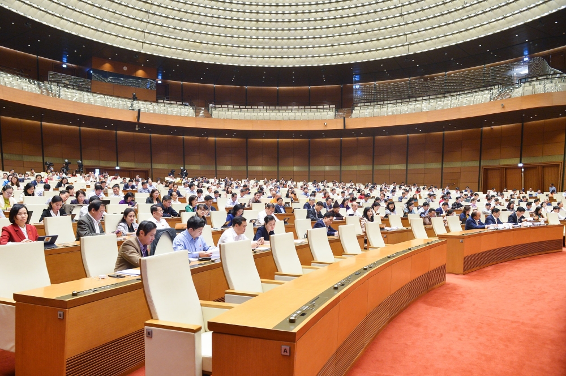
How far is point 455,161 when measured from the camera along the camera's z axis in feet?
69.9

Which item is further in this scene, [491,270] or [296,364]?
[491,270]

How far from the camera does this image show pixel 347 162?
2420 centimetres

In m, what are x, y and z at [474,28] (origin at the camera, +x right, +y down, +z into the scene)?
(8.03, -6.70, 16.33)

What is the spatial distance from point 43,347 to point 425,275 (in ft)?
14.7

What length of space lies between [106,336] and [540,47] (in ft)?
68.0

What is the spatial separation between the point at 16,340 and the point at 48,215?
3588mm

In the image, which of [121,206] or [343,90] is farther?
[343,90]

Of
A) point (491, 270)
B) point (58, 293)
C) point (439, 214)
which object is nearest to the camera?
point (58, 293)

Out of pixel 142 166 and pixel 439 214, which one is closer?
pixel 439 214

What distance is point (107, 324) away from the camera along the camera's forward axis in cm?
255

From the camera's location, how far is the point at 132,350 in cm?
279

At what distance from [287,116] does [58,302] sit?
19.5 meters

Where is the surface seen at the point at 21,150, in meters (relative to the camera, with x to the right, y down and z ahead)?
(-12.40, -1.76, 18.47)

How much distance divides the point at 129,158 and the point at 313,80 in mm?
11680

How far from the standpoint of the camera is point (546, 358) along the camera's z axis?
3.19 metres

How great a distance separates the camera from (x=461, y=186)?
21.0 m

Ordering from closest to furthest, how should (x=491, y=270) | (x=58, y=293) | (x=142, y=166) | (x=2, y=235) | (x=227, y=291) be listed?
(x=58, y=293) → (x=227, y=291) → (x=2, y=235) → (x=491, y=270) → (x=142, y=166)

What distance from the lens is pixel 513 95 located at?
15.7 m

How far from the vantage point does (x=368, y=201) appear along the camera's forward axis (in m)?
11.6

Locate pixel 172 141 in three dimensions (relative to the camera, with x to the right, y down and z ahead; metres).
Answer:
(-6.64, -2.80, 23.38)

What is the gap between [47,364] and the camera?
2.33 metres

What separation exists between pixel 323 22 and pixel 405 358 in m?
18.2
